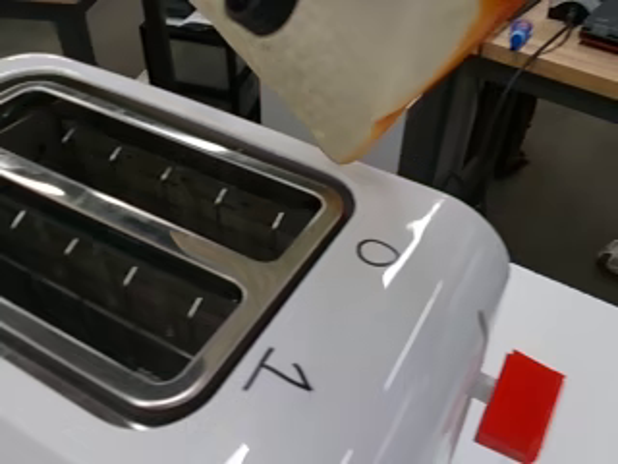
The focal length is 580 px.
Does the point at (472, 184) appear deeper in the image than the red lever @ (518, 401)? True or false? true
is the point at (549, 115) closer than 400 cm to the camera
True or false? true
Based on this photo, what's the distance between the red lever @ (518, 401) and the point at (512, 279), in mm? It comes to 321 mm.
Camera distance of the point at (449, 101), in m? About 1.16 m from the camera.
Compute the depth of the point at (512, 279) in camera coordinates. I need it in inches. About 20 in from the camera.
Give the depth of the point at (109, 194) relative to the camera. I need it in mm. The camera is 247 mm from the point at (109, 194).
